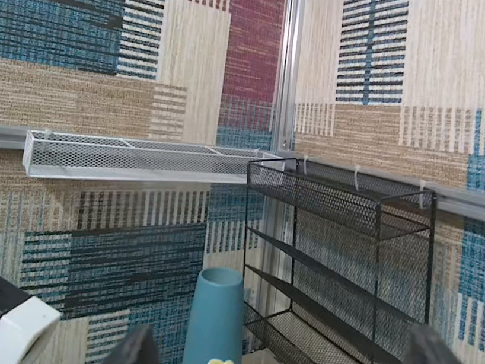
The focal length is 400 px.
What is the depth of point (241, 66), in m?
0.857
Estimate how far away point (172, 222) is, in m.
0.787
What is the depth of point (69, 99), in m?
0.665
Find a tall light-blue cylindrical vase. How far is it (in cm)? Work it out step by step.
Pixel: (213, 338)
Endpoints: (184, 349), (241, 357)
Size in the image = sqrt((241 - 184)^2 + (357 - 349)^2) = 58 px
Real size: about 8.7 cm
Depth = focal length * real size / size in the image = 400 * 8.7 / 58 = 60.0 cm
